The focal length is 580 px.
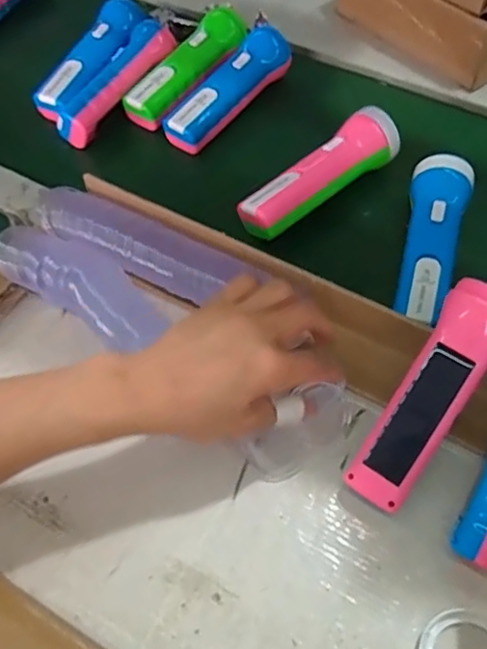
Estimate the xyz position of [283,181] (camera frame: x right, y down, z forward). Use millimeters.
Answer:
(35, -122, 510)

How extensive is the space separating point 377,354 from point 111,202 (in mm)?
256

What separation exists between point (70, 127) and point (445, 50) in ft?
1.308

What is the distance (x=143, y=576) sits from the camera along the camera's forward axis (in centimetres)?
38.7

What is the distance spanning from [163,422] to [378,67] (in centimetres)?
50.7

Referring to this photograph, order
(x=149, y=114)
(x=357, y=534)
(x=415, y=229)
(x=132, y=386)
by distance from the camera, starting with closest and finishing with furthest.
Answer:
1. (x=132, y=386)
2. (x=357, y=534)
3. (x=415, y=229)
4. (x=149, y=114)

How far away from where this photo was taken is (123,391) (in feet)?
1.078

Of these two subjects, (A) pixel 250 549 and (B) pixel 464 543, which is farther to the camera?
(A) pixel 250 549

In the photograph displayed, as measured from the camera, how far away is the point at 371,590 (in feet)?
1.185

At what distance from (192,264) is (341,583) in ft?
0.852

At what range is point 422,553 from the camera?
371 mm

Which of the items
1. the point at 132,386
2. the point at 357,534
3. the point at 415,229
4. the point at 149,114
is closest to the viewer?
the point at 132,386

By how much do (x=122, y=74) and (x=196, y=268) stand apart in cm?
27.6

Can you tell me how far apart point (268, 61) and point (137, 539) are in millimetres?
486

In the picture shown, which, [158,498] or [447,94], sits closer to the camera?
[158,498]

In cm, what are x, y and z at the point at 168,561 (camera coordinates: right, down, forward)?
(-5.0, 16.0, 39.0)

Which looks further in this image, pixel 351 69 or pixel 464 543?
pixel 351 69

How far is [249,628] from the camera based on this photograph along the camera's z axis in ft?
1.185

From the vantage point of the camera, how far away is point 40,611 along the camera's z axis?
38.2cm

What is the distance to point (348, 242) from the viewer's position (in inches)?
24.60

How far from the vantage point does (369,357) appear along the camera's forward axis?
43.4 cm

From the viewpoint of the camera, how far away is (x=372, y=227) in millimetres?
618

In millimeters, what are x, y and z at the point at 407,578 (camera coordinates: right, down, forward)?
(106, 165, 363)
